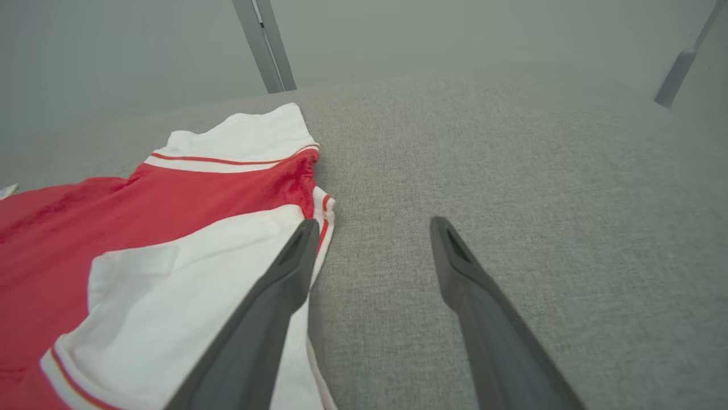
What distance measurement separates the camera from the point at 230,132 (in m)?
0.287

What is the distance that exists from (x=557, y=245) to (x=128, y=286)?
24.8cm

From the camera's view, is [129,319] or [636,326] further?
[129,319]

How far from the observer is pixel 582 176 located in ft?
0.642

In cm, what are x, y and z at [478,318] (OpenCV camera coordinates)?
(2.9, 2.9, 7.1)

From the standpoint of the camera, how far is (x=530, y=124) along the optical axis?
0.810 feet

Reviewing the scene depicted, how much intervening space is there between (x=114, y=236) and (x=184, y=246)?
0.258ft

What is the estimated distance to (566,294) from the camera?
0.142 meters

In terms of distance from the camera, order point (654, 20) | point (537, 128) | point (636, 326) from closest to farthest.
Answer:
1. point (636, 326)
2. point (537, 128)
3. point (654, 20)

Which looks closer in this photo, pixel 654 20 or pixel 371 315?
pixel 371 315

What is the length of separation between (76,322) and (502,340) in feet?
0.766

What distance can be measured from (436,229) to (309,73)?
0.689m

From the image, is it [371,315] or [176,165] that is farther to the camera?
[176,165]

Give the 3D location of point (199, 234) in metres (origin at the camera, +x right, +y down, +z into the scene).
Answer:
(-0.107, 0.020, 0.183)

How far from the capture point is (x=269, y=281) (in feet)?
0.244

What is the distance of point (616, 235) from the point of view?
0.526 feet

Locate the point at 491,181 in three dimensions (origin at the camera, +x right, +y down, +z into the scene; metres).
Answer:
(0.091, -0.016, 0.200)

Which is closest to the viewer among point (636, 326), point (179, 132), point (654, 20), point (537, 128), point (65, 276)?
point (636, 326)

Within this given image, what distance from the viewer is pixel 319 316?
0.149 meters

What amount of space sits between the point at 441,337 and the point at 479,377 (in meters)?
0.075

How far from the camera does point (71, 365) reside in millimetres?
129

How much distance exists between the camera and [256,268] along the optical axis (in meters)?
0.161

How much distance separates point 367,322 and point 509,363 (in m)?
0.093
